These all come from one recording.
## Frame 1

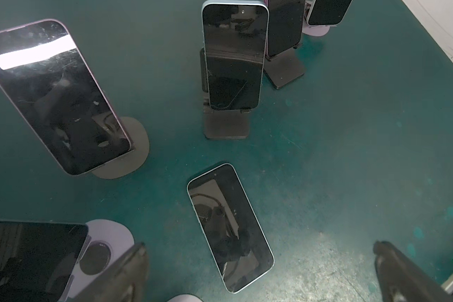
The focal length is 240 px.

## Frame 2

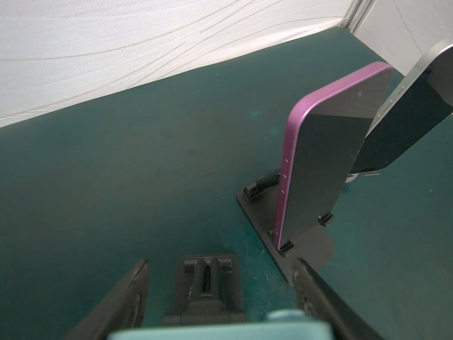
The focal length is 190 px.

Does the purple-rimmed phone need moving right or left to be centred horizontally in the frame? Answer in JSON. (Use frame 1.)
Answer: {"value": "right"}
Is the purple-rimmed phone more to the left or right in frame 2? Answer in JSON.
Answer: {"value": "right"}
